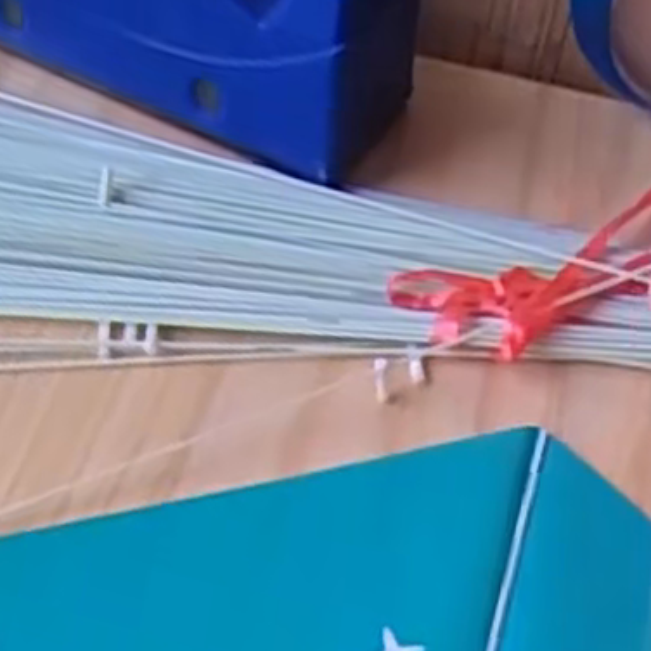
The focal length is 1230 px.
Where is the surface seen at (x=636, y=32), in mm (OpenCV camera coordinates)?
(127, -120, 507)

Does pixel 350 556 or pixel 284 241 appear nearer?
pixel 350 556

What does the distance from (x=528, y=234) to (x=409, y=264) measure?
0.047 meters

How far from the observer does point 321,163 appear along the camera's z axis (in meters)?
0.459

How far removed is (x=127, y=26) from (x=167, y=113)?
0.124ft

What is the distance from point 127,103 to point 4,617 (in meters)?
0.228

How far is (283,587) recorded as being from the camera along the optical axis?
36.0 cm

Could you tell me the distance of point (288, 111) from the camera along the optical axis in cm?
45.3

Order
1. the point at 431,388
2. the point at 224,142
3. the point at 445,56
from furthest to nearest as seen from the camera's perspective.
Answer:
the point at 445,56 → the point at 224,142 → the point at 431,388

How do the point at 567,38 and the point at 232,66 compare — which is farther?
the point at 567,38

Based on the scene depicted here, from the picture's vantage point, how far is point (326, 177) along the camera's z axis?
46.0 centimetres

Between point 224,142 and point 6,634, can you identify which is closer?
point 6,634

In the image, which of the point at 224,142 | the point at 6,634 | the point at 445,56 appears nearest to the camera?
the point at 6,634

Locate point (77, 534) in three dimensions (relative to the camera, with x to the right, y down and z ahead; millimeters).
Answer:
(-75, 63, 368)

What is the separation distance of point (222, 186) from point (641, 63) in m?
0.187

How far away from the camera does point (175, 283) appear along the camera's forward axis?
1.412 feet

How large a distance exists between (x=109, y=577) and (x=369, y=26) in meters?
0.208

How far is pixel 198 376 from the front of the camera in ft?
1.360

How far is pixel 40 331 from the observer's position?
1.362 feet

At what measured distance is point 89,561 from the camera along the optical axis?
36.2cm

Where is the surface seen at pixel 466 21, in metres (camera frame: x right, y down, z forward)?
(0.061, -0.131, 0.533)

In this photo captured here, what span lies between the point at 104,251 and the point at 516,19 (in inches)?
8.35

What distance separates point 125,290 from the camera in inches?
16.82
